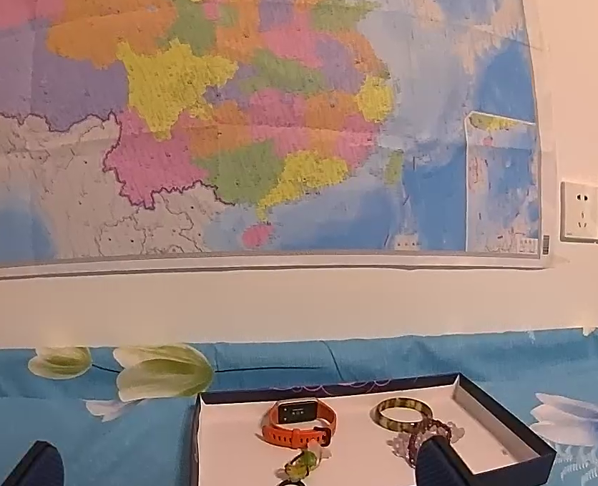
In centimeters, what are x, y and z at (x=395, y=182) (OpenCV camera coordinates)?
(12.3, -7.8, 54.6)

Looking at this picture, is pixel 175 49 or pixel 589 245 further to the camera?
pixel 589 245

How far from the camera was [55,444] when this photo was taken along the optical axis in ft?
1.101

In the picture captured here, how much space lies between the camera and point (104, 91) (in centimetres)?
48.6

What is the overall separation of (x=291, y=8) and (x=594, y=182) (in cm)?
52.2

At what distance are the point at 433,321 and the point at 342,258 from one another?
0.155 metres

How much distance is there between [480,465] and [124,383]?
41.3 centimetres

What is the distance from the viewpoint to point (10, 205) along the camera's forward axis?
0.478 metres

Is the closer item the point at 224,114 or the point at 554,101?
the point at 224,114

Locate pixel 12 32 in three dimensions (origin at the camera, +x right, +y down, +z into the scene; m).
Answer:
(-0.368, -0.309, 0.458)

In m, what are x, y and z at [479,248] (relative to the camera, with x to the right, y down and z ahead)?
(0.249, -0.001, 0.572)

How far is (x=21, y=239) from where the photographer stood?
1.589ft

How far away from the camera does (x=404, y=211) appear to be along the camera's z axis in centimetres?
55.1

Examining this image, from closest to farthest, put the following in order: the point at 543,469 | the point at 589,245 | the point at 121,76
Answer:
the point at 543,469 < the point at 121,76 < the point at 589,245

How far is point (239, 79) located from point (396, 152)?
8.29 inches

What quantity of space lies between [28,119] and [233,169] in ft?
0.910

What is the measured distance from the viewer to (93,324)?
505 millimetres

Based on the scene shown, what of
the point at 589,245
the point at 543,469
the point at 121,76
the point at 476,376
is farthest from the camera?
the point at 589,245

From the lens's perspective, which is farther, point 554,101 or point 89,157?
point 554,101

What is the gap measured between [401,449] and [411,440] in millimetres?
13

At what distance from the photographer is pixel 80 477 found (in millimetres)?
291

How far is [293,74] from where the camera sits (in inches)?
20.26

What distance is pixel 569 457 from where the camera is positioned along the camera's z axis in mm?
331
